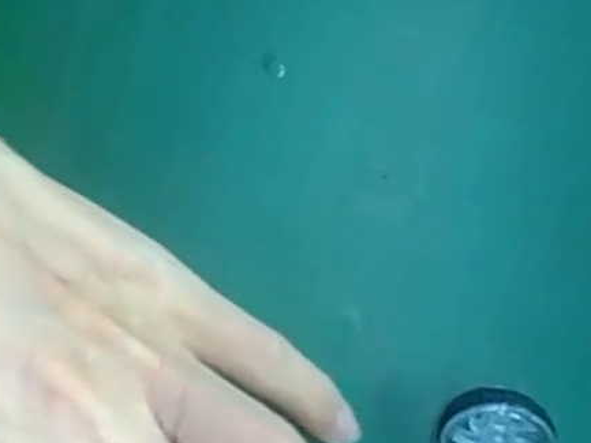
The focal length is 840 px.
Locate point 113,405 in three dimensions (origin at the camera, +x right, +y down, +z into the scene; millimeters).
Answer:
(-35, 35, 160)

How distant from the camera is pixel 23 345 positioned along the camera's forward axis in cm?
15.5

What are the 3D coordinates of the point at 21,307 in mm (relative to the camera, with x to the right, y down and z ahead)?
(-52, 16, 157)

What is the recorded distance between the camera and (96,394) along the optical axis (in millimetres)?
159

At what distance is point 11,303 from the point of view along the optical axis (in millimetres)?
156

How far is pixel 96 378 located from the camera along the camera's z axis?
0.16 meters

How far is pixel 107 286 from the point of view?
17.1 centimetres

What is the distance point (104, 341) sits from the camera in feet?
0.54

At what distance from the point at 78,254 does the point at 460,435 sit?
9.8cm

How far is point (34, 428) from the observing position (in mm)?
152

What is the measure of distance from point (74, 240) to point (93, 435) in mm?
39

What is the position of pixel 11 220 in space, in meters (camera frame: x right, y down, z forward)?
(-0.056, 0.000, 0.163)

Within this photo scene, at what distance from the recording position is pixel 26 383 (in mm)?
154

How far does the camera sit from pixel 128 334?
6.58 inches

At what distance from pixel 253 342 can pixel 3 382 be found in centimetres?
5.4
